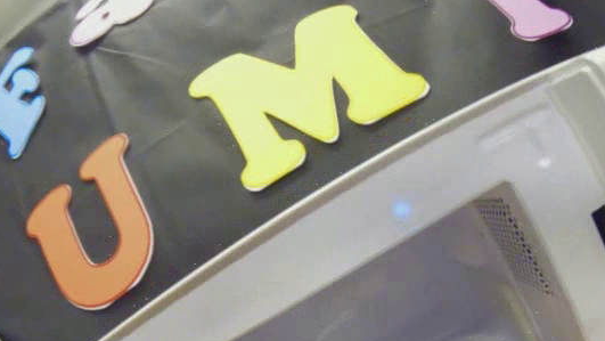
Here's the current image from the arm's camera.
depth reading for the spot at (571, 311): 4.5 in
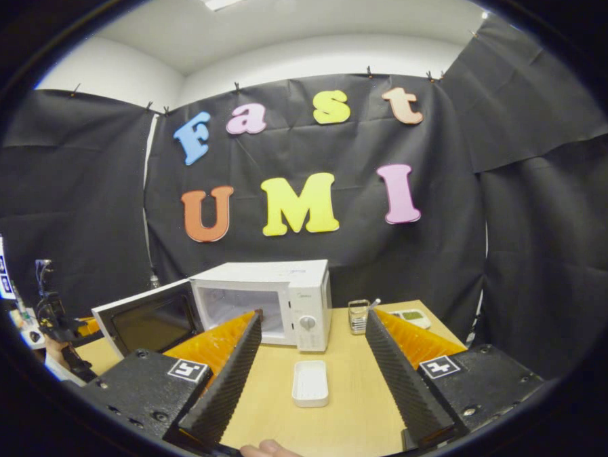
depth reading for the spot at (340, 345): 21.4 in
